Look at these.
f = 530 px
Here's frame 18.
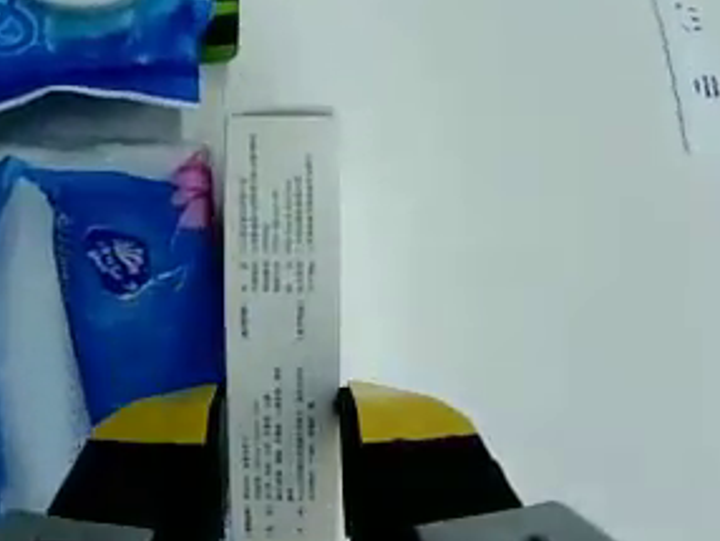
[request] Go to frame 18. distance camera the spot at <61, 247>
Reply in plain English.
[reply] The spot at <61, 247> appears at a camera distance of 11.7 centimetres.
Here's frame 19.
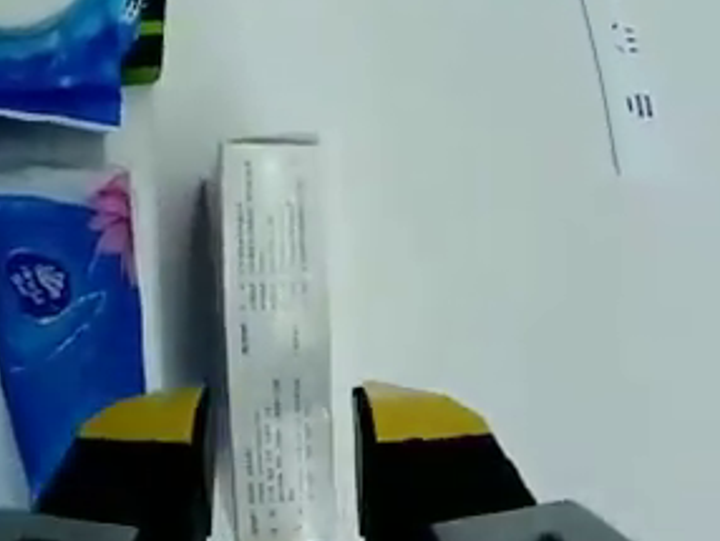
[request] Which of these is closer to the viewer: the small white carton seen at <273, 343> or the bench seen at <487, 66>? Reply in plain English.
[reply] Depth-wise, of the small white carton seen at <273, 343> and the bench seen at <487, 66>, the nearer is the small white carton.
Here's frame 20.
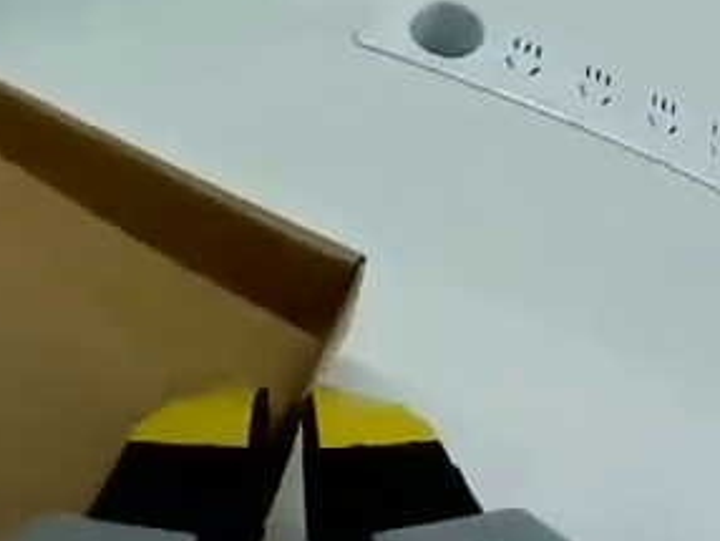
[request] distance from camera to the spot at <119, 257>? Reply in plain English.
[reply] In camera coordinates, the spot at <119, 257> has a depth of 17.6 centimetres.
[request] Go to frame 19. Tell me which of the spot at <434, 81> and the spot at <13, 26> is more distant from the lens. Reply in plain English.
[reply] Out of the spot at <434, 81> and the spot at <13, 26>, the one further from the camera is the spot at <434, 81>.
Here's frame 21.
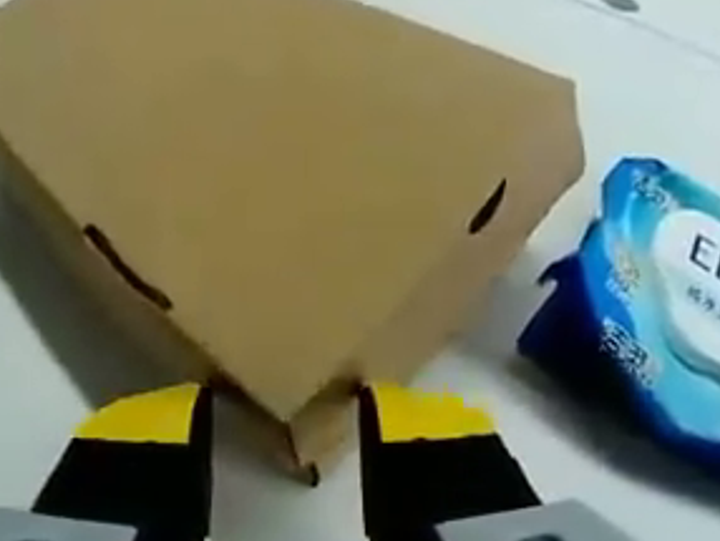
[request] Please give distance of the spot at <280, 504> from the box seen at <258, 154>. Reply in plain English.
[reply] The vector from the spot at <280, 504> to the box seen at <258, 154> has a length of 12.4 centimetres.
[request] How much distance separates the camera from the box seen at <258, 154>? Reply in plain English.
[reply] In this image, the depth of the box seen at <258, 154> is roughly 15.6 centimetres.
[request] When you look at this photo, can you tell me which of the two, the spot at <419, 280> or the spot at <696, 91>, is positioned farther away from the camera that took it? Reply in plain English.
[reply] Between the spot at <419, 280> and the spot at <696, 91>, the object deeper in the scene is the spot at <696, 91>.
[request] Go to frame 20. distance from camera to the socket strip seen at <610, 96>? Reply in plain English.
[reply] Along the camera's viewing axis, the socket strip seen at <610, 96> is 25.0 centimetres out.
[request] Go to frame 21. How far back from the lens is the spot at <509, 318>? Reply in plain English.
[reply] Seen from the camera, the spot at <509, 318> lies at a depth of 22.5 centimetres.
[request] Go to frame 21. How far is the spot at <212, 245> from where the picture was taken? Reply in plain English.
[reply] The z-distance from the camera to the spot at <212, 245> is 13.7 centimetres.
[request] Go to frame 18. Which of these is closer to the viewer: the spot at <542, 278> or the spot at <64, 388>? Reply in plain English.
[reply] Checking the spot at <542, 278> against the spot at <64, 388>, the one with less depth is the spot at <64, 388>.
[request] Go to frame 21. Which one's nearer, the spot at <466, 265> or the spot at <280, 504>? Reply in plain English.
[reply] The nearer to the camera, of the spot at <466, 265> and the spot at <280, 504>, is the spot at <466, 265>.
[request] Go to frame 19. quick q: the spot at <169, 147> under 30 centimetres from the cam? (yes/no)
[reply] yes
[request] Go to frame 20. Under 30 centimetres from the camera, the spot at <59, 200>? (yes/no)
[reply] yes
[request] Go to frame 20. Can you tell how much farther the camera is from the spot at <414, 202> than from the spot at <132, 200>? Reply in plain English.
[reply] The distance from the camera to the spot at <414, 202> minus the distance to the spot at <132, 200> comes out to 6.2 centimetres.
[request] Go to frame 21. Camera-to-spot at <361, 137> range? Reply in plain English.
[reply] The camera is separated from the spot at <361, 137> by 15.9 centimetres.
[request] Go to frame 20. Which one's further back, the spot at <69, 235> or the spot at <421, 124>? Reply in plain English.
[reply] In terms of distance to the camera, between the spot at <69, 235> and the spot at <421, 124> the larger belongs to the spot at <421, 124>.
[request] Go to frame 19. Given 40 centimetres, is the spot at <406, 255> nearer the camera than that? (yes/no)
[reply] yes
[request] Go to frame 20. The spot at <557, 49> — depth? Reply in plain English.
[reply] Seen from the camera, the spot at <557, 49> lies at a depth of 25.9 centimetres.
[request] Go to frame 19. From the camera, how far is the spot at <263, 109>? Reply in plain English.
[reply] Looking through the camera, the spot at <263, 109> is about 19.2 centimetres away.
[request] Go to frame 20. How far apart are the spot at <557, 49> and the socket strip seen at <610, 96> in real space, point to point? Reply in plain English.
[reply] From the spot at <557, 49> to the socket strip seen at <610, 96> it is 4.0 centimetres.
